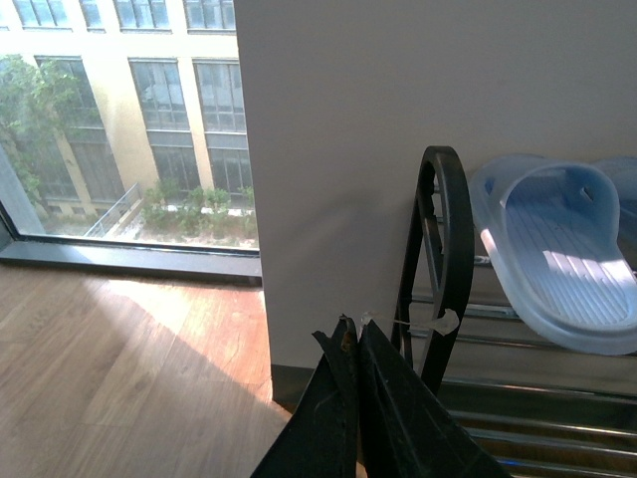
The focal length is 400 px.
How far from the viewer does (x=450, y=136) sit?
380mm

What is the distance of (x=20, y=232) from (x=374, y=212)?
109.1 centimetres

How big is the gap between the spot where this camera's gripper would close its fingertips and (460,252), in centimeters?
16.6

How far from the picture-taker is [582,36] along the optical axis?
321mm

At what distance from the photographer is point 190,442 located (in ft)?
2.114

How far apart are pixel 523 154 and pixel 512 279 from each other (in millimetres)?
171

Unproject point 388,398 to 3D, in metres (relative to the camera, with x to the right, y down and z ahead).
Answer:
(0.012, 0.027, 0.069)

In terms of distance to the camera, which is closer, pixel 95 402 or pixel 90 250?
pixel 95 402

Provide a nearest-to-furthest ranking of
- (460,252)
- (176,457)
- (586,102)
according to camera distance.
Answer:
(460,252), (586,102), (176,457)

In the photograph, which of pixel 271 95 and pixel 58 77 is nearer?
pixel 271 95

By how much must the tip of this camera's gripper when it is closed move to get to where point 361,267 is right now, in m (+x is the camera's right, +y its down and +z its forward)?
(0.044, 0.006, 0.385)

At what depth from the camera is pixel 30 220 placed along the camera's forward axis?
1071 millimetres

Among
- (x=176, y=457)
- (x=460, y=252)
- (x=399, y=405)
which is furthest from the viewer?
(x=176, y=457)

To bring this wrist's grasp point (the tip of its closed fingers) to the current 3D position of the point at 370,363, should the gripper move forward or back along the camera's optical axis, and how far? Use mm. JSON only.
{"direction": "back", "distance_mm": 23}

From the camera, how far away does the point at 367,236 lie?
459 mm

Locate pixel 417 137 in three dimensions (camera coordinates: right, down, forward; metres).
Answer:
(0.097, -0.104, 0.386)

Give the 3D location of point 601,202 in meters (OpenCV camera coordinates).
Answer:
(0.206, -0.031, 0.286)

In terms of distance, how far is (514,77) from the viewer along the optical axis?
0.345 meters

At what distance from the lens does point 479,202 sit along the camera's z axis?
1.029 feet

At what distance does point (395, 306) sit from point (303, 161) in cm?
22.4

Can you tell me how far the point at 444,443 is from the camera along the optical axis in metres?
0.061

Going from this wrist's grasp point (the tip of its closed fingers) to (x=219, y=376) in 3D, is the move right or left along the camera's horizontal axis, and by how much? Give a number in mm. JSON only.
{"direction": "left", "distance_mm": 194}

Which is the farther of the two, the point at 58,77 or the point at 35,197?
the point at 35,197

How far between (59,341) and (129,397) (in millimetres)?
245

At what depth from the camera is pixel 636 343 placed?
207 mm

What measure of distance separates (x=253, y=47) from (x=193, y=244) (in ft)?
2.319

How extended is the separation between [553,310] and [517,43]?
0.236m
